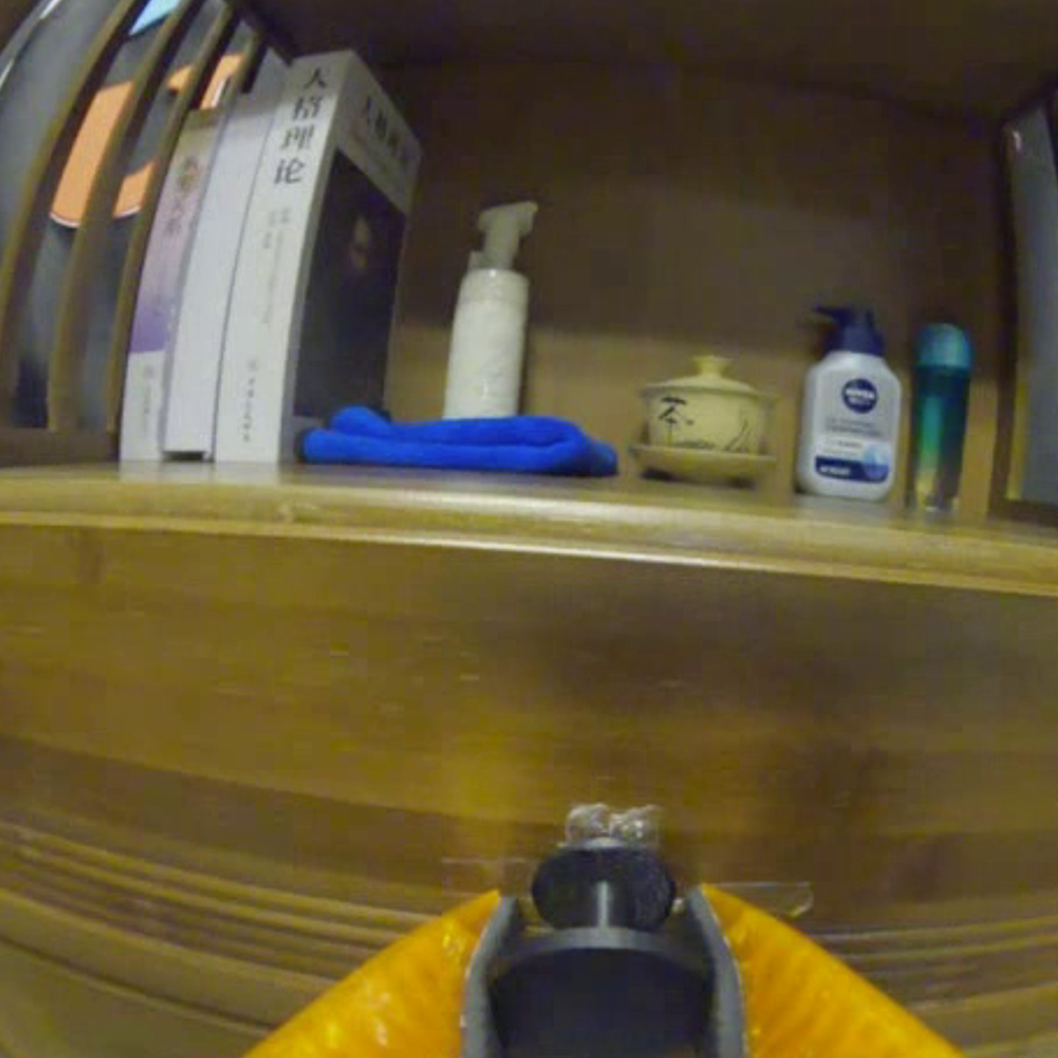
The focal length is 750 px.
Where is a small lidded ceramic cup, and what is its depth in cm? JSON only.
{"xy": [705, 417], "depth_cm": 39.3}
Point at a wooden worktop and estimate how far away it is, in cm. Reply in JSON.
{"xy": [80, 496], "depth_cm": 12.4}
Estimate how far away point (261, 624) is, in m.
0.124
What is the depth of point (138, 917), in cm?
13.7
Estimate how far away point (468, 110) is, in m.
0.414
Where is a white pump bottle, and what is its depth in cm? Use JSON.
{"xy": [489, 324], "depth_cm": 40.2}
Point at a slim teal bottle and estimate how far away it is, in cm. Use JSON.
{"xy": [942, 394], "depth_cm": 43.9}
